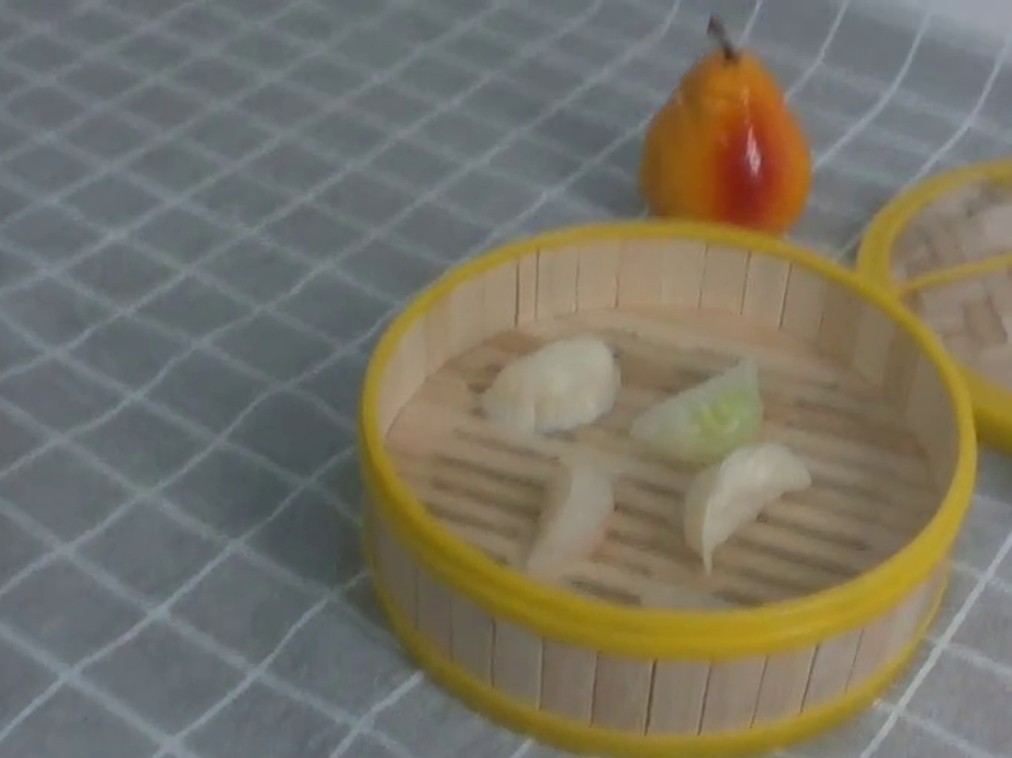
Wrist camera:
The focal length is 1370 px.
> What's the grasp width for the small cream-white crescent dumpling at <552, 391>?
A grasp on the small cream-white crescent dumpling at <552, 391> requires a jaw opening of about 33 millimeters.
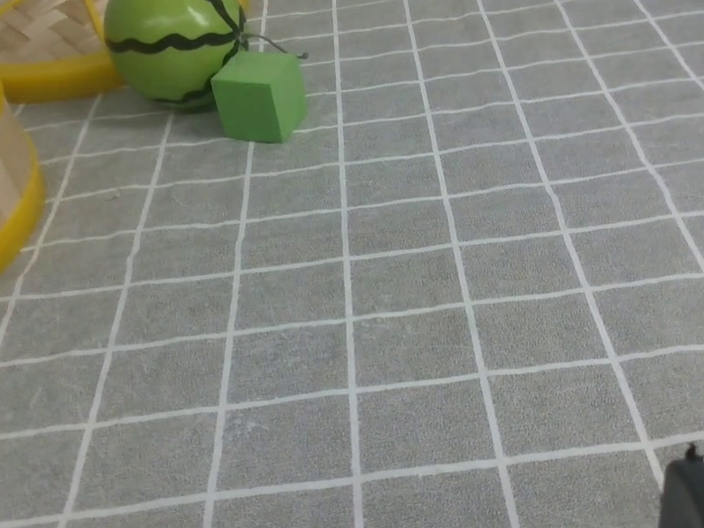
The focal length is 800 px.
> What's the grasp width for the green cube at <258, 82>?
A grasp on the green cube at <258, 82> requires a jaw opening of about 49 millimeters.
